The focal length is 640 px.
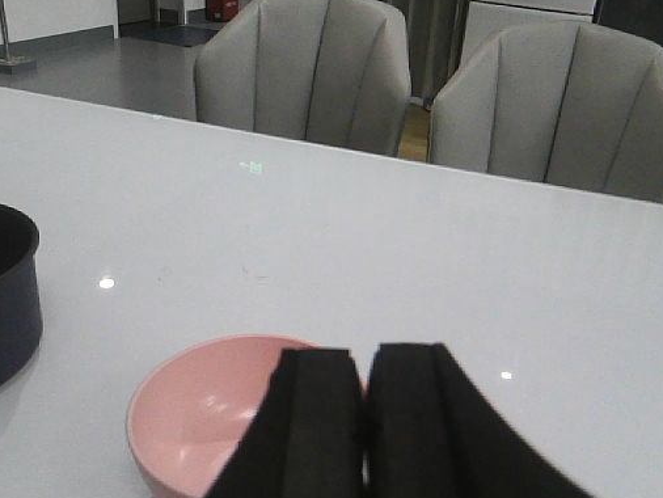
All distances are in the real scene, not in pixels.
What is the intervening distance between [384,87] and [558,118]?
34.8cm

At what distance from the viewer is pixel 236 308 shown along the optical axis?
21.94 inches

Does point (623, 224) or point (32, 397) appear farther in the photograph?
point (623, 224)

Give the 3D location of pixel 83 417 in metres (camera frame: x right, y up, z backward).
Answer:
(-0.161, -0.109, -0.433)

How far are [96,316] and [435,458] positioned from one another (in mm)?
489

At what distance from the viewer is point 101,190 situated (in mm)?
757

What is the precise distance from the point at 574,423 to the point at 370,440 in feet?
1.36

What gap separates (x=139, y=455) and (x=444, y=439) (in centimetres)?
27.1

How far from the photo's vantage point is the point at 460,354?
0.52 m

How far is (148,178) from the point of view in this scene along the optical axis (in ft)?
2.62

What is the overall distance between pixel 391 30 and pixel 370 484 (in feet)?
4.35

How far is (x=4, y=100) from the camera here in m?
1.02

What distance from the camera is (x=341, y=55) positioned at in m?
1.37

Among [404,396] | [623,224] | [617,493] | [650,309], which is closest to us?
[404,396]

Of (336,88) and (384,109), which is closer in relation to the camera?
(384,109)

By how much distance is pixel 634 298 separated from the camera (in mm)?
621

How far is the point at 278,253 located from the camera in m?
0.65

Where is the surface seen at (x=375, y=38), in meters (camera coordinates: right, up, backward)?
(0.091, 0.437, -1.322)

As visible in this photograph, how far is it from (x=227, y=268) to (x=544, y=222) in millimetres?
386

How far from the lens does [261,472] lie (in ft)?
0.26

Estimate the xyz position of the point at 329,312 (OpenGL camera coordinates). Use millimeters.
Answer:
(-2, -55, -562)

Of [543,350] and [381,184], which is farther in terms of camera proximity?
[381,184]

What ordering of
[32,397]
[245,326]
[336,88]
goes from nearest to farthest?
[32,397], [245,326], [336,88]
